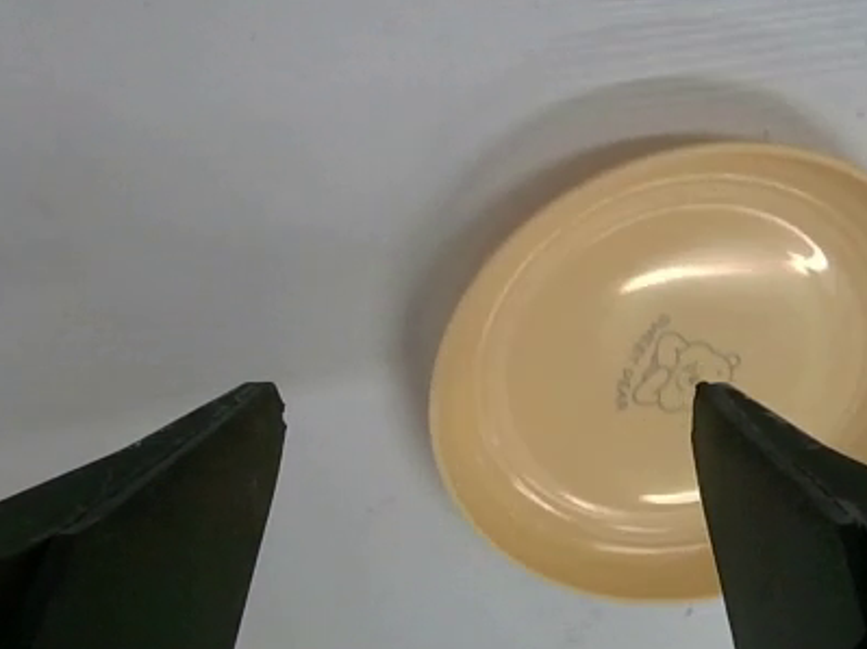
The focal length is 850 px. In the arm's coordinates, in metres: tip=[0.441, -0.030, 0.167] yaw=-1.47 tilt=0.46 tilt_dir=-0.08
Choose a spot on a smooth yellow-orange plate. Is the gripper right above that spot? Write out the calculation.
Smooth yellow-orange plate: pixel (761, 268)
Spot straight below the gripper: (457, 166)
Gap right in the image ≈ 0.108 m
Gap up in the image ≈ -0.040 m
Image right, in the arm's axes = (cos(yaw), sin(yaw)) = (cos(-1.47), sin(-1.47)) = (0.101, -0.995)
Image up, in the arm's axes = (-sin(yaw), cos(yaw)) = (0.995, 0.101)
Move = gap right × image right + gap up × image up = 0.108 × (0.101, -0.995) + (-0.040) × (0.995, 0.101) = (-0.029, -0.112) m
Goal = tip + move = (0.441, -0.030) + (-0.029, -0.112) = (0.412, -0.142) m
Distance to move = √((-0.029)² + (-0.112)²) = 0.116 m
Lined up (within 0.02 m)? 0.116 ≥ 0.02, so no
